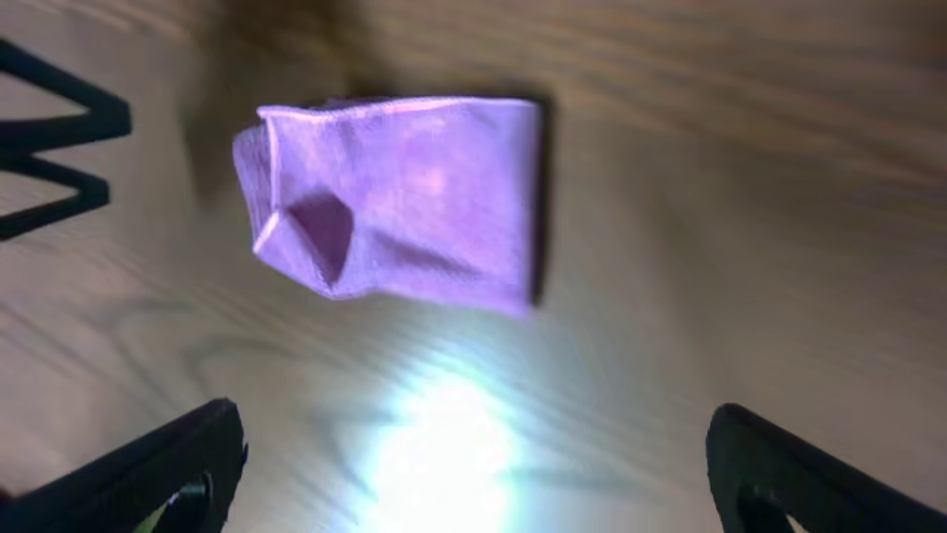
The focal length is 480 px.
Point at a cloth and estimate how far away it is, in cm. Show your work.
Position in the image: (389, 182)
Edge pixels: (379, 289), (389, 100)
Apparent size = sqrt((389 - 379)**2 + (289 - 100)**2) = 189 px
True size ~ 10.0 cm
Depth = focal length * true size / apparent size = 480 * 10.0 / 189 = 25.4 cm
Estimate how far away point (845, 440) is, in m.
0.219
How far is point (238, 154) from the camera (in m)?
0.278
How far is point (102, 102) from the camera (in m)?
0.193
